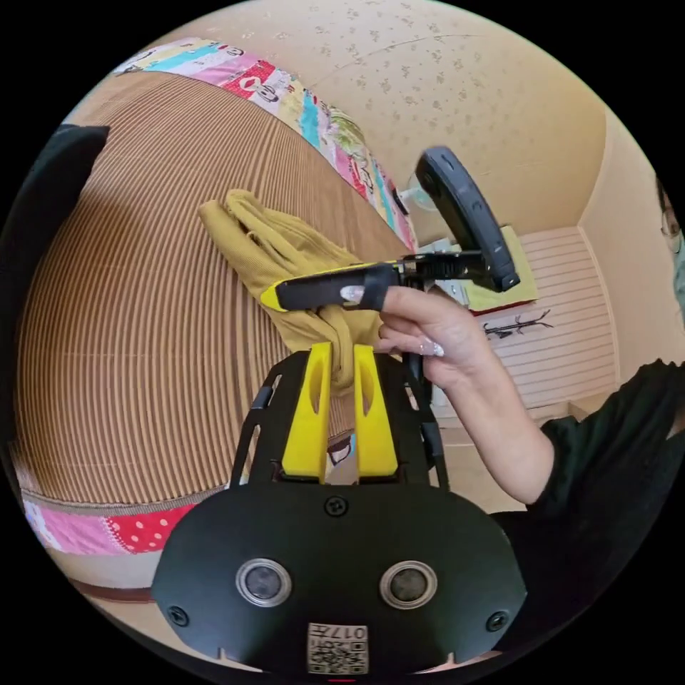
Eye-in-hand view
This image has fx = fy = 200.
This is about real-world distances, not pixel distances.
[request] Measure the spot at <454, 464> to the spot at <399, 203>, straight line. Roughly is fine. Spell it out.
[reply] one hundred ninety-one centimetres
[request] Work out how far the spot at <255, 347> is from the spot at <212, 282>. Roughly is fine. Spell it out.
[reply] eight centimetres
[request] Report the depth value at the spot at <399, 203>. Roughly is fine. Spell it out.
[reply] one hundred twelve centimetres
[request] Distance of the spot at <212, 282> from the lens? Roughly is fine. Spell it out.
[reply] eighteen centimetres
